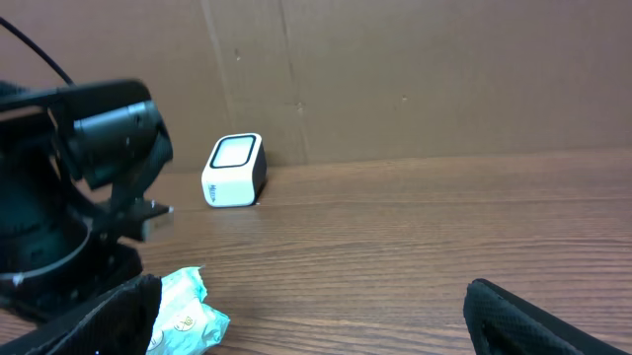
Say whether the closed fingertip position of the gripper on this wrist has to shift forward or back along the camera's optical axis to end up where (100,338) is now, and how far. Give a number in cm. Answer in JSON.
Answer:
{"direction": "back", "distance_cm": 2.3}

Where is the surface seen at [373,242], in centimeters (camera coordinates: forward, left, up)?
(40.1, -7.6, -8.2)

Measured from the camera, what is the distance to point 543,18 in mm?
469

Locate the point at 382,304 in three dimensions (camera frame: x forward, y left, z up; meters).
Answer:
(0.312, -0.068, -0.125)

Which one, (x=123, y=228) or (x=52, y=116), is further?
(x=123, y=228)

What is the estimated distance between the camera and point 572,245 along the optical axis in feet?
1.14

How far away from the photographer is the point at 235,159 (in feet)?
1.77

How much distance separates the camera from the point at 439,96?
21.54 inches

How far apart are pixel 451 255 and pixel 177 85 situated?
0.58 meters

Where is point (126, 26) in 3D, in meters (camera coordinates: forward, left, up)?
(0.602, 0.354, 0.286)

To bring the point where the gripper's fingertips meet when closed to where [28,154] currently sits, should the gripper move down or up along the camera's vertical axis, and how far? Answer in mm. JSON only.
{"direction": "up", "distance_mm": 48}

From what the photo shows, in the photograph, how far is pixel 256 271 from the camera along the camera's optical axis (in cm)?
38.3

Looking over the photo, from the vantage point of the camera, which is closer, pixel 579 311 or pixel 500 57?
pixel 579 311

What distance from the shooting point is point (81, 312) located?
0.07 meters

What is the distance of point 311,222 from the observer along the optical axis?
0.46 m

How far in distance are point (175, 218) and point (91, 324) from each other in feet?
1.64

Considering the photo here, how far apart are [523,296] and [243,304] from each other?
0.28 m

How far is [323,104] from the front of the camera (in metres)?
0.59

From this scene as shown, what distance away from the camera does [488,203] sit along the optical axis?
440 mm

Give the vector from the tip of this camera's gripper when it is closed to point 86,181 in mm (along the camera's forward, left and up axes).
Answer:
(108, 145, 31)

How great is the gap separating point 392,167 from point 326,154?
0.13 meters

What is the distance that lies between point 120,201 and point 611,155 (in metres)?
0.68

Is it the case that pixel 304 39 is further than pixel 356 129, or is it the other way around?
pixel 356 129

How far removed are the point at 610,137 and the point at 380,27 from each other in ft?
1.38

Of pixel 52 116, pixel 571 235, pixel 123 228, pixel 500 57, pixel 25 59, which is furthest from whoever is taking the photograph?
pixel 25 59

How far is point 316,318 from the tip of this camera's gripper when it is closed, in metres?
0.24

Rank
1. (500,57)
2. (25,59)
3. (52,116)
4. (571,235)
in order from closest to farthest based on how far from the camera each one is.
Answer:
(52,116), (571,235), (500,57), (25,59)
